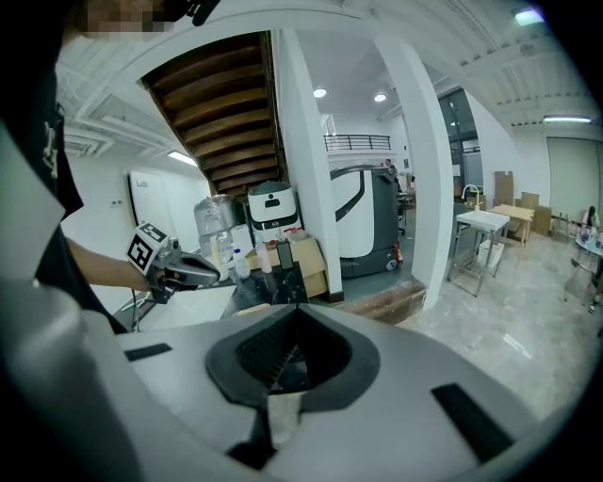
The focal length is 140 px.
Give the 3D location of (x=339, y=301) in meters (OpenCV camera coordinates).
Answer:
(0.318, 0.532, 1.089)

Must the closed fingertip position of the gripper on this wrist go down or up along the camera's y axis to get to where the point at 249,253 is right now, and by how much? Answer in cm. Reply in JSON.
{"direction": "down", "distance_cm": 8.1}

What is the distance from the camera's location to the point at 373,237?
1.224 meters

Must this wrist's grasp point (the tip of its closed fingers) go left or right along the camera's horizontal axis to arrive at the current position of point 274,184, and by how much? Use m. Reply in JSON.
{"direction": "left", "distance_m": 0.286}

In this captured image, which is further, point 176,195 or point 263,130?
point 176,195

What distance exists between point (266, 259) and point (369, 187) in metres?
1.051

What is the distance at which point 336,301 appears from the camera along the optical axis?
1.087m

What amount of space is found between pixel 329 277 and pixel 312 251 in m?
0.230

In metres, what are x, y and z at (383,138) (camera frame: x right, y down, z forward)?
(4.138, -4.920, 5.662)

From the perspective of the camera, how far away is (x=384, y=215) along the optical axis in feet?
3.922

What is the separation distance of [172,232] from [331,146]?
6458mm

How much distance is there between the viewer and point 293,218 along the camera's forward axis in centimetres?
160.7

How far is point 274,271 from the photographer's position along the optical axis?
2.130 feet

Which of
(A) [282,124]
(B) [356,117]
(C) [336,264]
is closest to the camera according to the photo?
(C) [336,264]

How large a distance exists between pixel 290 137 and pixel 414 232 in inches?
99.87

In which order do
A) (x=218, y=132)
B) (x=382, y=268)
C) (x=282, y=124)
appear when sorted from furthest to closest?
(x=282, y=124) → (x=218, y=132) → (x=382, y=268)

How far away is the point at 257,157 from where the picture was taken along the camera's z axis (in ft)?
6.733

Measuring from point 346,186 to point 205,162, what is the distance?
2122 millimetres

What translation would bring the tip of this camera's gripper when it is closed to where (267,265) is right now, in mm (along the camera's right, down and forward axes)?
(-149, 75, 532)

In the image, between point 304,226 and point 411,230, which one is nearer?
point 304,226

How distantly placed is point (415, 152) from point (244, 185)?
247.7cm

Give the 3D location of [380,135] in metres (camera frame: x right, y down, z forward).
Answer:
(3.923, -5.072, 5.609)

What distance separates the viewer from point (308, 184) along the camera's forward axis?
1.085 m

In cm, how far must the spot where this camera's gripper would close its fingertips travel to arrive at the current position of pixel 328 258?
90.4

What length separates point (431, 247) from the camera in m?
0.907

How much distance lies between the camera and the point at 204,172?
1927mm

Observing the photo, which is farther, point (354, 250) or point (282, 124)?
point (282, 124)
